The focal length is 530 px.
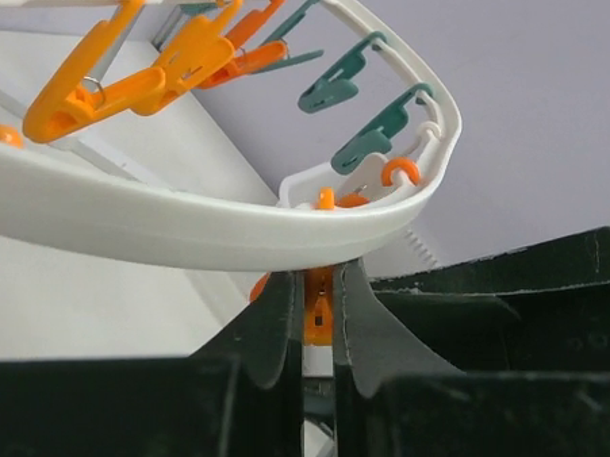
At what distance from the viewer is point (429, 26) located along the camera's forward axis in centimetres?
76.8

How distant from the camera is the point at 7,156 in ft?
0.262

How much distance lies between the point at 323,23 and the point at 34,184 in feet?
2.745

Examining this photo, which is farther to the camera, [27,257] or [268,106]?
[268,106]

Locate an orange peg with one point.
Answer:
[319,308]

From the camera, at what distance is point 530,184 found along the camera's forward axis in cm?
75.5

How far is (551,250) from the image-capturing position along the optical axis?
0.184 metres

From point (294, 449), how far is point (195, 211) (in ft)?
0.143

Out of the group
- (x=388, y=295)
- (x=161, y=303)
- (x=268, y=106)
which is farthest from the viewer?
(x=268, y=106)

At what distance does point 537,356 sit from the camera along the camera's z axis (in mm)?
186

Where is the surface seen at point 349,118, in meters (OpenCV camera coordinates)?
(0.074, -0.184, 0.869)

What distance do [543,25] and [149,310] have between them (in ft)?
2.070

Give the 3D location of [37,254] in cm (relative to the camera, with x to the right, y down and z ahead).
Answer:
(-27.7, 2.7, 55.3)

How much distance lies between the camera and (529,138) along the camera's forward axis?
2.433 feet

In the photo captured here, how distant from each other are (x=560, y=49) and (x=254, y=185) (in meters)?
0.513

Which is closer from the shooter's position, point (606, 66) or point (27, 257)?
point (27, 257)

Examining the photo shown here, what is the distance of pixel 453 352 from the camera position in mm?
202

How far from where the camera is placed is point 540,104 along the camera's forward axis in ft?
2.376
